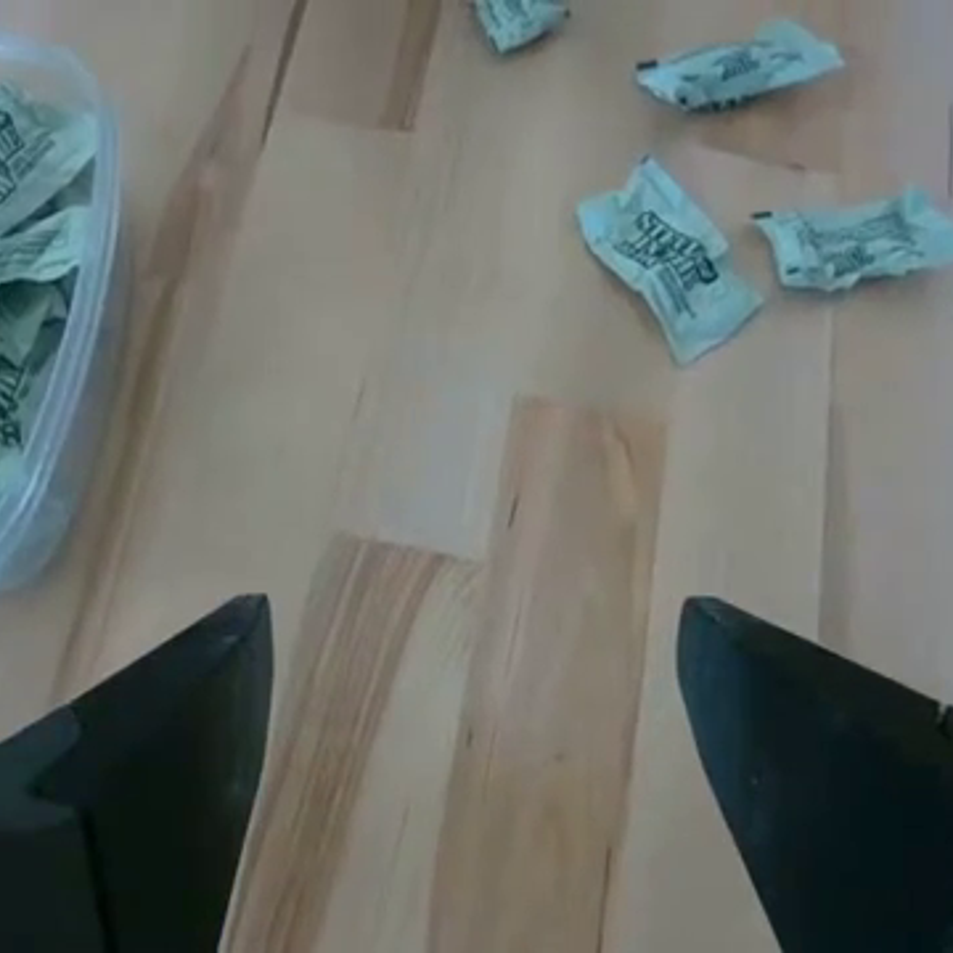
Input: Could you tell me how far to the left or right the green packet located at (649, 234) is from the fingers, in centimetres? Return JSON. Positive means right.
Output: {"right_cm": 6.1}
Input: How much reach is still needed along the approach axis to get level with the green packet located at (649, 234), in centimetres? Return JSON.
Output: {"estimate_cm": 16.2}
